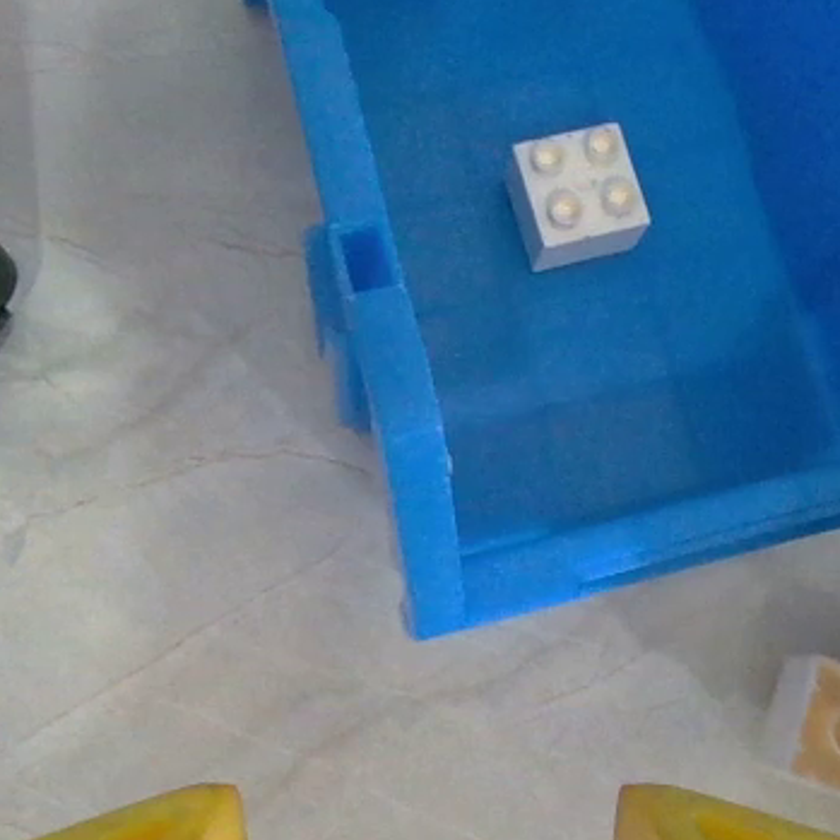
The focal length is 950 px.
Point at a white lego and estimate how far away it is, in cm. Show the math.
Location: (576, 198)
Edge pixels: (561, 133), (592, 256)
Apparent span = sqrt((592 - 561)^2 + (256 - 133)^2) = 127 px
Real span: about 3.5 cm
Distance from the camera = focal length * real span / apparent span = 950 * 3.5 / 127 = 26.2 cm
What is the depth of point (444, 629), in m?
0.206
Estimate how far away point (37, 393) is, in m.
0.266
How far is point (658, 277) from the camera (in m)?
0.281
